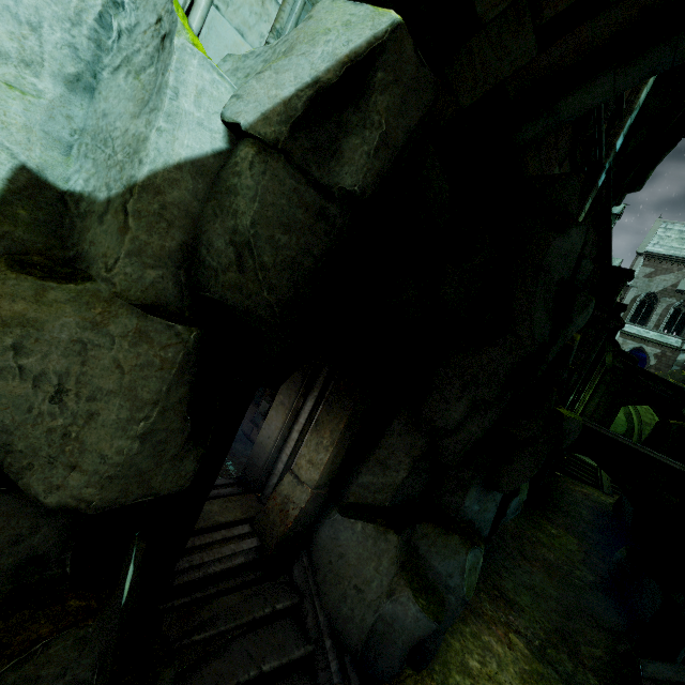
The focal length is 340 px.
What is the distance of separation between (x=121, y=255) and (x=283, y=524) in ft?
17.4

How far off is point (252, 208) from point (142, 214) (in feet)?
2.32

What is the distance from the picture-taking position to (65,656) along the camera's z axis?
232 cm

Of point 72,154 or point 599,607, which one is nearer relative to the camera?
point 72,154

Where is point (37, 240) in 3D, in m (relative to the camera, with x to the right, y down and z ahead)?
(-1.96, -0.66, 2.21)

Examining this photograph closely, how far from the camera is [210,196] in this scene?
7.87ft

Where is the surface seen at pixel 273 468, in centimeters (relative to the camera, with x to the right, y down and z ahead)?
(-143, 261, 711)

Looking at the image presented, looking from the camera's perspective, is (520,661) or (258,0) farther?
(520,661)

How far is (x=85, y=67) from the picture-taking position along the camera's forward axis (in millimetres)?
2189

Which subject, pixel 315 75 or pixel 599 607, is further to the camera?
pixel 599 607

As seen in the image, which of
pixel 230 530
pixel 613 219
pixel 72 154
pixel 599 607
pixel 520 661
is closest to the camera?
pixel 72 154

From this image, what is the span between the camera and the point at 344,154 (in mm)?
2406

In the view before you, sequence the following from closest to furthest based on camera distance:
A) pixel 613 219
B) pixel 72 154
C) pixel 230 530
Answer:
pixel 72 154 < pixel 230 530 < pixel 613 219

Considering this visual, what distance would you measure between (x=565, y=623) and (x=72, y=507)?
487 inches

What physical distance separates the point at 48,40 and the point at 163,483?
3.10m

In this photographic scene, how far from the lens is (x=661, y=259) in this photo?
40594mm

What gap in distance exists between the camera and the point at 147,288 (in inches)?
92.2

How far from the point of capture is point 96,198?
7.58ft

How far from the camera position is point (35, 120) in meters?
2.11

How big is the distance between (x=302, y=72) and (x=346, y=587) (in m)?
7.10

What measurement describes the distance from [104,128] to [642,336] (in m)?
51.9

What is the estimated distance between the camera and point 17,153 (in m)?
2.08

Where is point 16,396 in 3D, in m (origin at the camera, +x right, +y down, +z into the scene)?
(-2.02, 0.34, 2.12)
